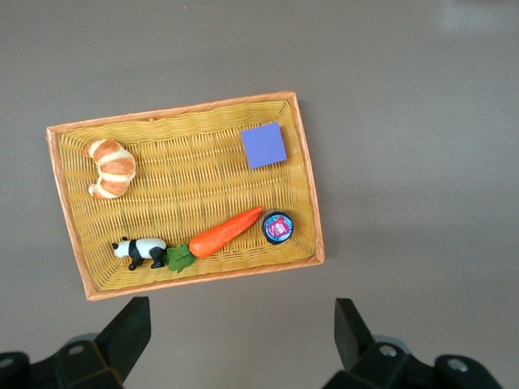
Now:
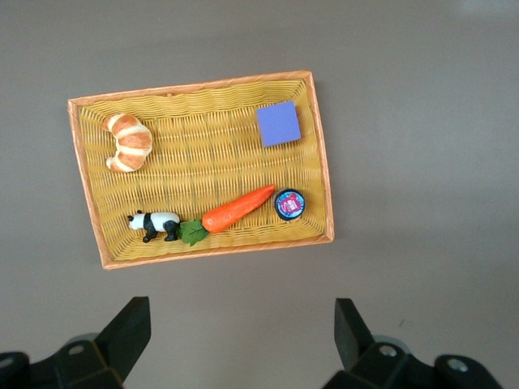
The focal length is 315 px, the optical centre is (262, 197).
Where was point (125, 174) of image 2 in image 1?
[108, 200]
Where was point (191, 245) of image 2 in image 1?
[179, 271]
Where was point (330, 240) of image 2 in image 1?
[320, 262]
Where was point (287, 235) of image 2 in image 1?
[277, 257]
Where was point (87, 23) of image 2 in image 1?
[66, 48]
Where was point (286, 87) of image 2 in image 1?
[270, 107]
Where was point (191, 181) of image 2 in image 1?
[177, 205]
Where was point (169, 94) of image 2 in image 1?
[151, 119]
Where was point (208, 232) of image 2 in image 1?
[196, 258]
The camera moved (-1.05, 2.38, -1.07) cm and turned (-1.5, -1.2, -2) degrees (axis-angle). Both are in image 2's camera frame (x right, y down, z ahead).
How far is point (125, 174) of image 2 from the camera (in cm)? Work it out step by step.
Same point in image 1: (108, 200)
Lens distortion: small
Without the rotation = (108, 200) rotated by (1.5, 1.2, 2) degrees = (116, 187)
Parallax in y = 187 − 174 = 13 px
Pixels from centre = 187 − 197 = -10 px
Depth = (focal length × move down − pixels from centre × move ahead) / parallax = (315 × 2.38 − (-10) × (-1.07)) / 13 = (749.7 − 10.7) / 13 = 739 / 13 = 56.8 cm
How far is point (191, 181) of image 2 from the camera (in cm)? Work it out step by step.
Same point in image 1: (177, 205)
Lens distortion: small
Without the rotation = (177, 205) rotated by (1.5, 1.2, 2) degrees = (184, 194)
Parallax in y = 194 − 181 = 13 px
Pixels from centre = 194 − 197 = -3 px
Depth = (focal length × move down − pixels from centre × move ahead) / parallax = (315 × 2.38 − (-3) × (-1.07)) / 13 = (749.7 − 3.21) / 13 = 746.49 / 13 = 57.4 cm
